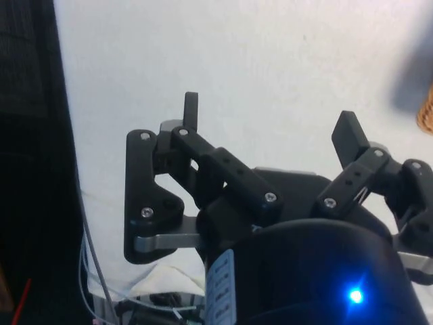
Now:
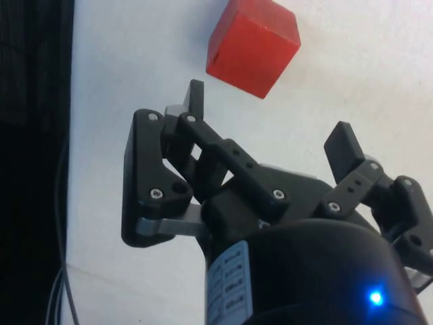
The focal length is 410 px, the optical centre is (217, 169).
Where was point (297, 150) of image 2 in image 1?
[241, 33]
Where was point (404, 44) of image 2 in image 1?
out of view
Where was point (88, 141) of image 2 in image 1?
[74, 48]
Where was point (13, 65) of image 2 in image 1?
[30, 58]
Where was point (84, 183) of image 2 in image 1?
[78, 92]
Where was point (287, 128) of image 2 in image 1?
[227, 12]
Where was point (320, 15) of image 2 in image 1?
out of view
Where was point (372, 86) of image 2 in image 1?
out of view
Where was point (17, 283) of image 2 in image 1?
[52, 248]
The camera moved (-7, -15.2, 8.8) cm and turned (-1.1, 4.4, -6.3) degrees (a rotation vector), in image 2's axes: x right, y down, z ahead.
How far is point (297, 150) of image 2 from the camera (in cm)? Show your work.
Match in image 1: (241, 33)
Lens distortion: small
Without the rotation = (241, 33) rotated by (1.1, -4.4, 6.3) degrees = (225, 26)
Shift in y = 26 - 150 = -124 px
Pixels from centre = 26 - 169 = -143 px
Depth = (focal length * move down - pixels from centre * move ahead) / shift = (410 * (-15.2) - (-143) * 8.8) / (-124) = (-6232 - (-1258.4)) / (-124) = -4973.6 / (-124) = 40.1 cm
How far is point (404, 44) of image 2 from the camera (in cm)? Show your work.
Match in image 1: out of view, so can't triangulate
Depth by eye: about 32.6 cm
